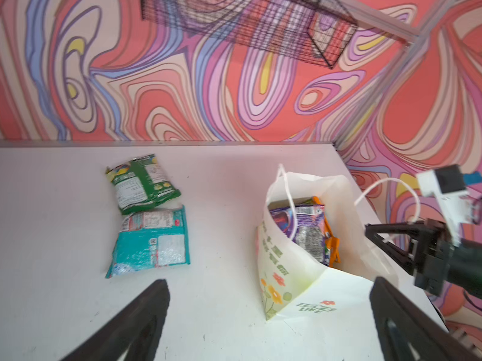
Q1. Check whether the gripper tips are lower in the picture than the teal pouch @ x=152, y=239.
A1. yes

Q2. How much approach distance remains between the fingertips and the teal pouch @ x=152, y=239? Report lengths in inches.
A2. 10.4 inches

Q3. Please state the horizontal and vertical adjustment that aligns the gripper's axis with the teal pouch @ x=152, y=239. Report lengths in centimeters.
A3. 23.9 centimeters left, then 21.7 centimeters down

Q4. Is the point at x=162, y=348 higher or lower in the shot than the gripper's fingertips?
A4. lower

